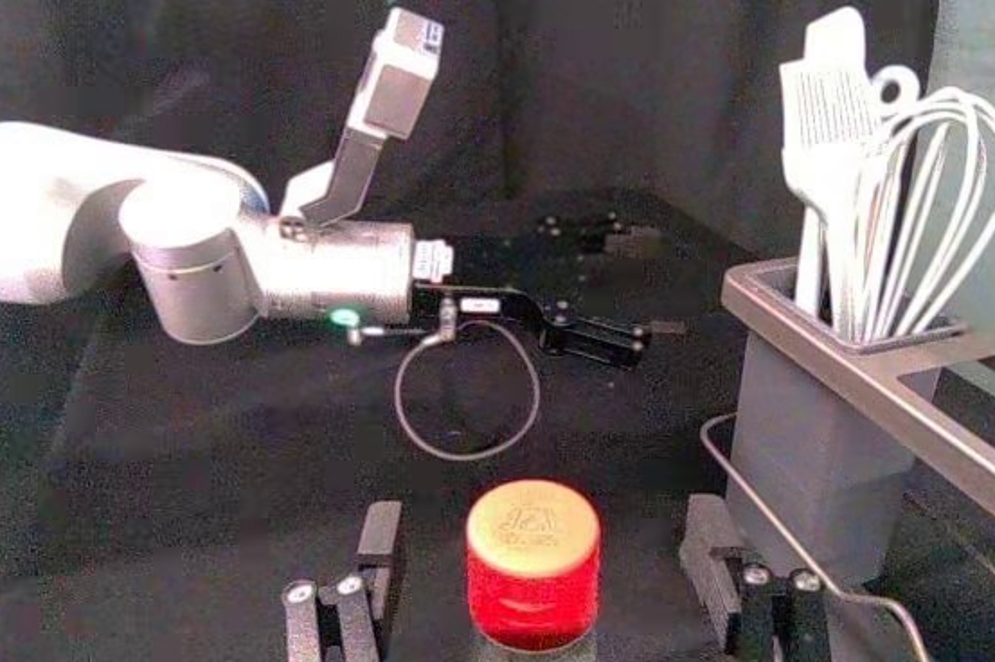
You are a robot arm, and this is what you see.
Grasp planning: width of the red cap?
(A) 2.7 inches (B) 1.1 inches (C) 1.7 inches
(B) 1.1 inches
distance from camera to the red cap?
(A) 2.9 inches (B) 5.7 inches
(B) 5.7 inches
